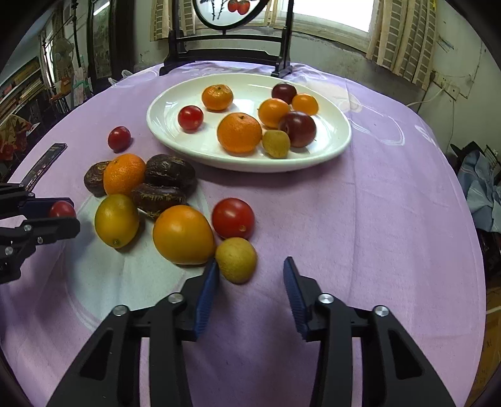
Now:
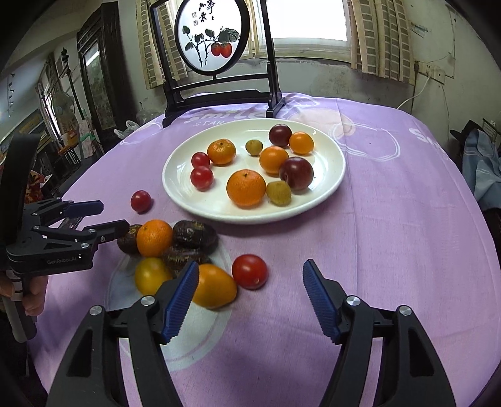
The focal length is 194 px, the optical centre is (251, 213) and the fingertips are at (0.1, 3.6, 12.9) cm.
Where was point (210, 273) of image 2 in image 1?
[186, 216]
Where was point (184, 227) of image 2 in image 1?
[159, 160]
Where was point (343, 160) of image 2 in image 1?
[349, 129]
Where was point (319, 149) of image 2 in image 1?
[323, 115]
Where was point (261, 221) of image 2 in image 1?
[252, 168]
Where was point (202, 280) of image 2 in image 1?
[173, 227]
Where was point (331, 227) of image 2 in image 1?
[329, 193]
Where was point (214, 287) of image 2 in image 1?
[185, 237]
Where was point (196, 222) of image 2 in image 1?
[174, 156]
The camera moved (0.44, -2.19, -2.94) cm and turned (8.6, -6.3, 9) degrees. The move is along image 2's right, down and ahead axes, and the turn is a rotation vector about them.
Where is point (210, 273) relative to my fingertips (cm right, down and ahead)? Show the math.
Match in image 1: (186, 216)
Lens distortion: too large to triangulate
Estimated depth ~ 14.2 cm
Right of the camera ~ -3.2 cm
Down from the camera ~ 4.6 cm
From the fingertips = (right, down, depth) - fingertips = (-3.2, 4.6, 14.2) - (0.1, 3.6, 12.9) = (-3.3, 1.0, 1.3) cm
Between the fingers? maybe
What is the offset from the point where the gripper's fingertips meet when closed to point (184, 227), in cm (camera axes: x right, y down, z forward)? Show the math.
Match in image 1: (159, 160)
Lens distortion: too large to triangulate
Estimated depth ~ 17.2 cm
Right of the camera ~ -6.3 cm
Down from the camera ~ 1.3 cm
From the fingertips = (right, down, depth) - fingertips = (-6.3, 1.3, 17.2) - (0.1, 3.6, 12.9) = (-6.4, -2.3, 4.3) cm
Between the fingers? no
